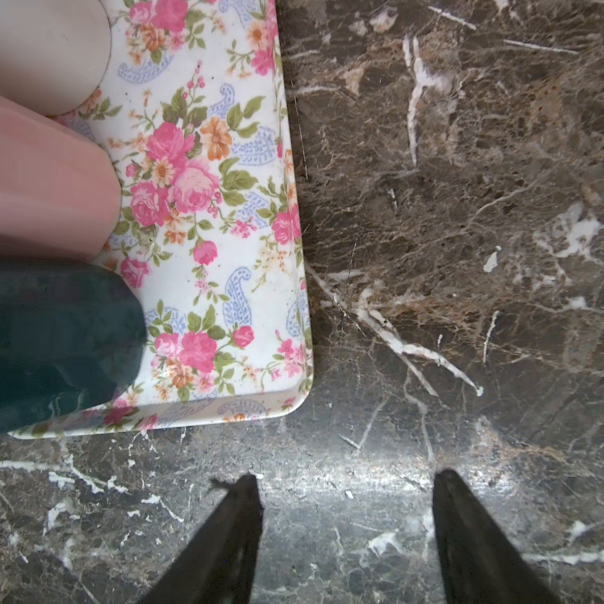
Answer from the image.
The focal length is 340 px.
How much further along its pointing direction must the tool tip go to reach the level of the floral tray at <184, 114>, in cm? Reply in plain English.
The forward distance from the fingertips along the gripper's axis to the floral tray at <184, 114> is 18.0 cm.
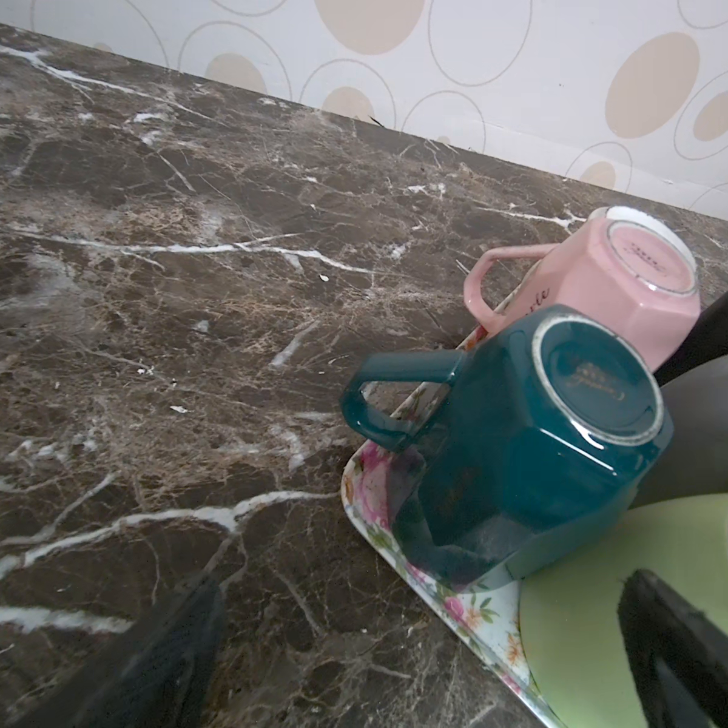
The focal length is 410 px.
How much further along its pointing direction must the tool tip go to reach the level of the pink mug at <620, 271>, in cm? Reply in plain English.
The forward distance from the fingertips along the gripper's axis to the pink mug at <620, 271> is 11.0 cm.
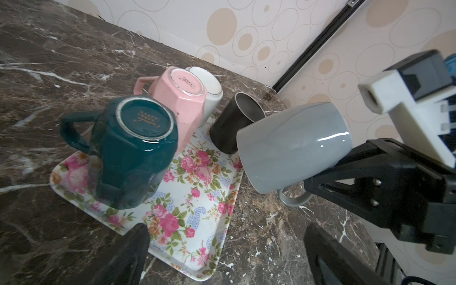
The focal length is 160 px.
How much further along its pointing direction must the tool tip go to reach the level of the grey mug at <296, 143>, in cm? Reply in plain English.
The forward distance from the fingertips along the gripper's axis to the grey mug at <296, 143> is 7.7 cm.
